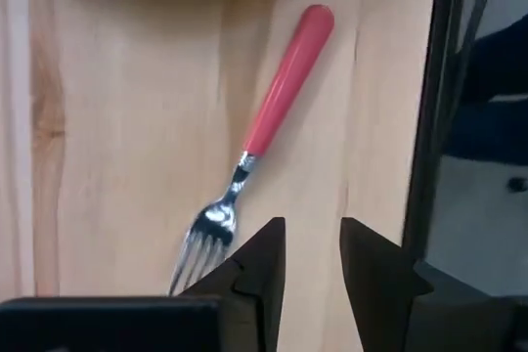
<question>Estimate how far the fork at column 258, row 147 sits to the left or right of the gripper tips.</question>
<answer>left: 0.029 m</answer>
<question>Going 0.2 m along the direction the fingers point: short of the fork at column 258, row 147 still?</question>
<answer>no</answer>
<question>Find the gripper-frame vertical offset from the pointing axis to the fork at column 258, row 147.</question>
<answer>up: 0.009 m</answer>
